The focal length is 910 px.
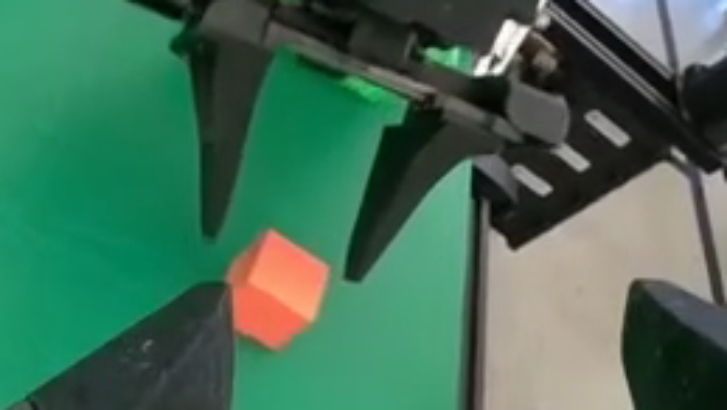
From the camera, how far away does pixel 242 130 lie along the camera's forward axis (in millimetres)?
334

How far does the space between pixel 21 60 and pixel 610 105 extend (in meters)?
0.500

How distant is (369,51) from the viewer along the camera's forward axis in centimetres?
33.8

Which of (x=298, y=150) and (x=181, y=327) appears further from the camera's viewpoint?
(x=298, y=150)

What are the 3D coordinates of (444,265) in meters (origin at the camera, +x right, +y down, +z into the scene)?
(0.041, 0.030, 0.465)

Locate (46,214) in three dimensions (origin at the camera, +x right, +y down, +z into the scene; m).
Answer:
(-0.117, 0.003, 0.332)

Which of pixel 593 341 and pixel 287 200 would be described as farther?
pixel 593 341

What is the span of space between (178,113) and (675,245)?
229.1 centimetres

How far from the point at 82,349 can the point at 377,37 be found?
0.153 metres

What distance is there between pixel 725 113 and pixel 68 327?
584 millimetres

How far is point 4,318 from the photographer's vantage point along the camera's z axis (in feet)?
0.988

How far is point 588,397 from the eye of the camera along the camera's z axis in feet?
6.227

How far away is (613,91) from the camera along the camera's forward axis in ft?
2.378

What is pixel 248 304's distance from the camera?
353mm

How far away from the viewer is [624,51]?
753mm

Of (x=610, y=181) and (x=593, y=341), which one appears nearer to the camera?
(x=610, y=181)

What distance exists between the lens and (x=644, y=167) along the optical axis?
75.7cm
